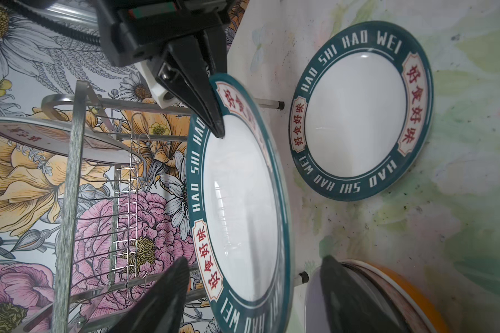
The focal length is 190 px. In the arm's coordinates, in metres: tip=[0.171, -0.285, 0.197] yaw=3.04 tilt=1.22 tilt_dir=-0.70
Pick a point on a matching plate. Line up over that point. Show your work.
Matching plate: pixel (359, 110)
Going straight down, the gripper lands at: (439, 228)
Error right in the image ≈ -0.067 m
Error up in the image ≈ 0.124 m
Image right, in the arm's axes = (cos(yaw), sin(yaw)) = (cos(3.04), sin(3.04)) = (-0.995, 0.101)
Image up, in the arm's axes = (-sin(yaw), cos(yaw)) = (-0.101, -0.995)
Move = error right · image right + error up · image up = -0.067 · (-0.995, 0.101) + 0.124 · (-0.101, -0.995) = (0.054, -0.130) m
New position = tip + move = (0.171, -0.285) + (0.054, -0.130) = (0.225, -0.415) m
Distance to move = √(0.054² + (-0.130)²) = 0.141 m
Lined up already (within 0.02 m)? 0.141 ≥ 0.02, so no
